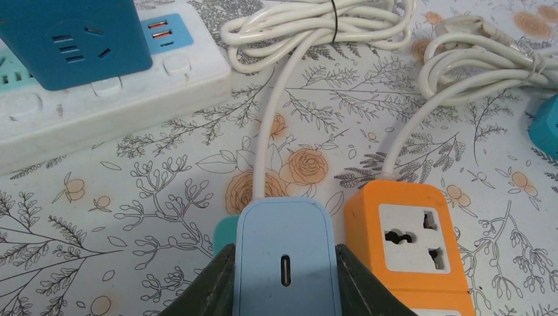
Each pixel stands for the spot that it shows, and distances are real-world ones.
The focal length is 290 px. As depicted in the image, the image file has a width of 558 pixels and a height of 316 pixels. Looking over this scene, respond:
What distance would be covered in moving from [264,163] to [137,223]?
8.0 cm

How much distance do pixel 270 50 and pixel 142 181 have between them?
0.131m

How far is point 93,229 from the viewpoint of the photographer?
15.6 centimetres

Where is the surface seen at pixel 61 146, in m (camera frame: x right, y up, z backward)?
(-0.127, 0.006, -0.164)

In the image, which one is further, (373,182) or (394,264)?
(373,182)

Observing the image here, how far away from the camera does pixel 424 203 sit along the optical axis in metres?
0.155

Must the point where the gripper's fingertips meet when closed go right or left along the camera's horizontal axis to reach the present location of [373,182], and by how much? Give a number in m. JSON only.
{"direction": "right", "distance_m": 0.050}

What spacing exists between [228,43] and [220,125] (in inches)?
2.21

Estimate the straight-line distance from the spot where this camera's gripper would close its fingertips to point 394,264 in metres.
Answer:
0.070

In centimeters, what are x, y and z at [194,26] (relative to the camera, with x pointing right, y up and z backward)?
(-6.0, 9.1, -19.7)

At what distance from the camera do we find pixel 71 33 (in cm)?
13.6

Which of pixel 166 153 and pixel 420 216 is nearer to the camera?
pixel 420 216

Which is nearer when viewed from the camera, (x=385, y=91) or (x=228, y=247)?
(x=228, y=247)

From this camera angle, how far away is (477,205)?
0.633 feet

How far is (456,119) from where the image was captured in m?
0.228

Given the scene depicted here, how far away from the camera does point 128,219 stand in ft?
0.527

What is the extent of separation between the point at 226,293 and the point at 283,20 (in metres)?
0.196

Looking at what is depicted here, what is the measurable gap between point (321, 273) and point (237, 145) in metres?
0.128

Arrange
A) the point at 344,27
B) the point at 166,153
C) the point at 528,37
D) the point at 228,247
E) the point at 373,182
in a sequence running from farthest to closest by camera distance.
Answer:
the point at 528,37, the point at 344,27, the point at 166,153, the point at 373,182, the point at 228,247

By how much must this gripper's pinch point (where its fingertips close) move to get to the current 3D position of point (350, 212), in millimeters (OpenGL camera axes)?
(39, 2, -72)

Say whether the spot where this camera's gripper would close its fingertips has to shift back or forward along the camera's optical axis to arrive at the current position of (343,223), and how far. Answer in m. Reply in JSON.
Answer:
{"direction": "forward", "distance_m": 0.080}

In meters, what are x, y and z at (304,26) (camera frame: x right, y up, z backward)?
(0.018, 0.097, -0.212)

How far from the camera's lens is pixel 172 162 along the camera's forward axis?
18.0cm

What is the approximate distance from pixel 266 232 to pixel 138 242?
4.26 inches

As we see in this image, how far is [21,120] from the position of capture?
0.149 meters

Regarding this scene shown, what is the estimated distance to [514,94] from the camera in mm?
250

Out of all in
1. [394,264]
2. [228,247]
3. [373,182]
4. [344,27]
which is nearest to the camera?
[228,247]
